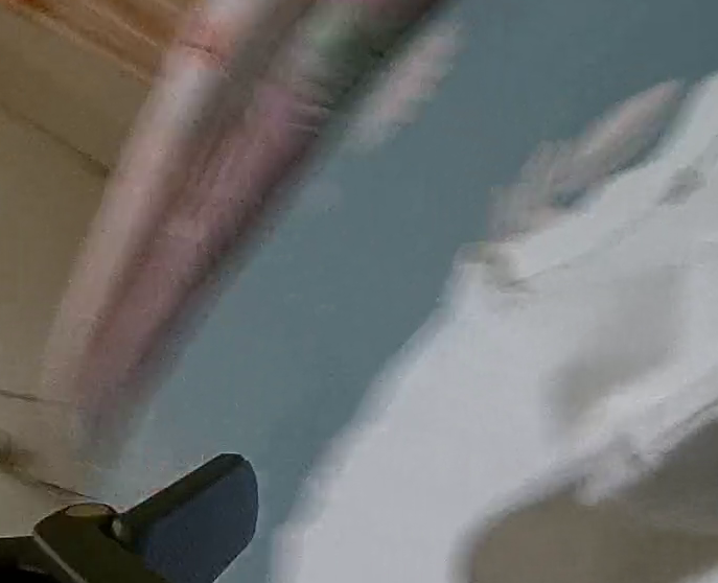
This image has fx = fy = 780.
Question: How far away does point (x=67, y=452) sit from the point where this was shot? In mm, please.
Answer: 1910 mm

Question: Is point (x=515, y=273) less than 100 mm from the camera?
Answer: no

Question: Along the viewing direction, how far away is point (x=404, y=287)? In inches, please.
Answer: 15.5 in

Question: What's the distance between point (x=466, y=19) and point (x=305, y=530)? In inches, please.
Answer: 16.3 in

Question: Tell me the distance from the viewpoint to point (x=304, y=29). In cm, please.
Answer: 76.0 cm

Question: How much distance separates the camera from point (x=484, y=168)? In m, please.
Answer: 0.376 m

